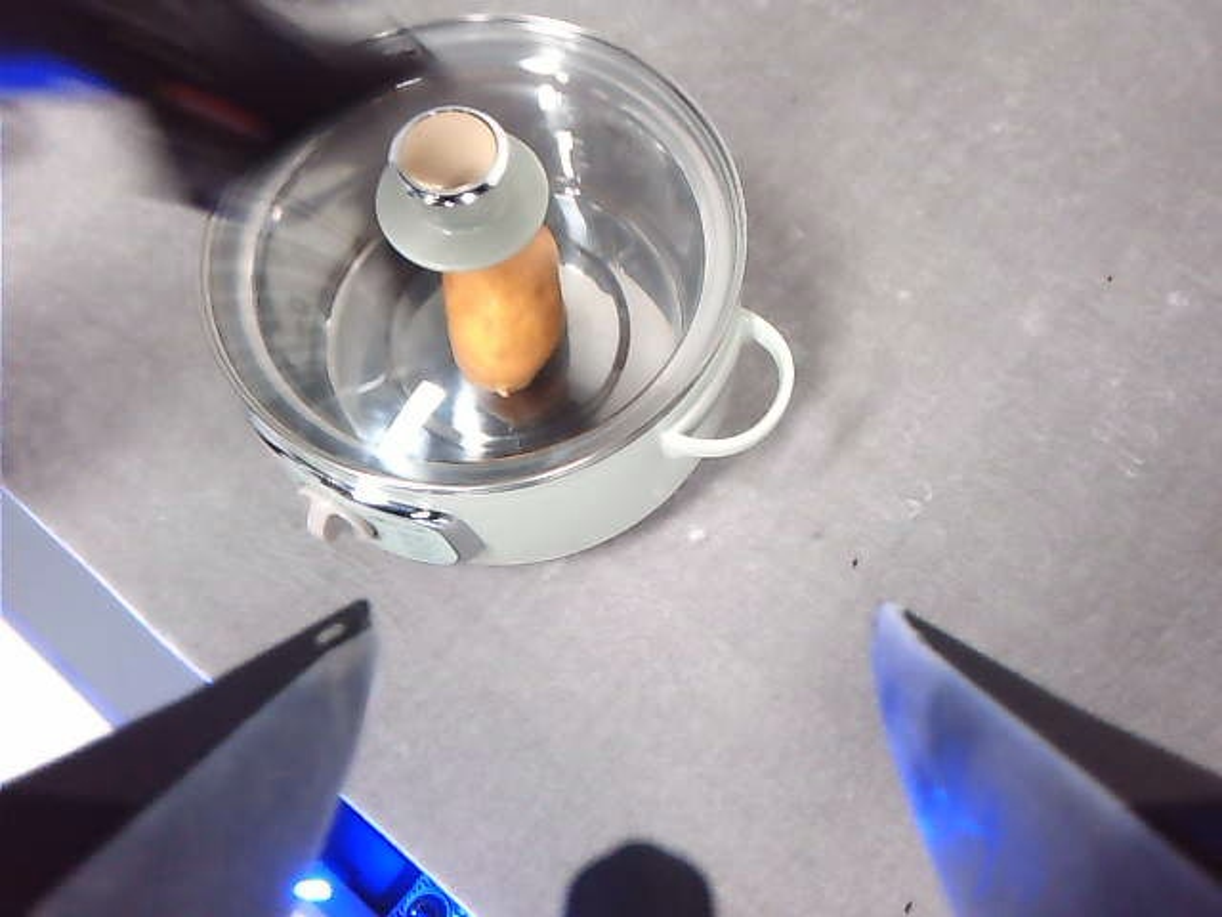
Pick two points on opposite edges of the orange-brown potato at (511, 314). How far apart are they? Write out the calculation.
True size: about 5.8 cm
Edges: (447, 325), (564, 305)
Apparent size = sqrt((564 - 447)^2 + (325 - 305)^2) = 119 px
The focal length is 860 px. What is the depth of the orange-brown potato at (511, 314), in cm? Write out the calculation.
Depth = focal length * true size / apparent size = 860 * 5.8 / 119 = 41.9 cm
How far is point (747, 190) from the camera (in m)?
0.549
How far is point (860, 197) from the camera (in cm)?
54.5
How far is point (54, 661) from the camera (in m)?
0.460
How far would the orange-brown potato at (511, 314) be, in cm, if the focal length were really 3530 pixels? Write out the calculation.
Depth = focal length * true size / apparent size = 3530 * 5.8 / 119 = 172.1 cm
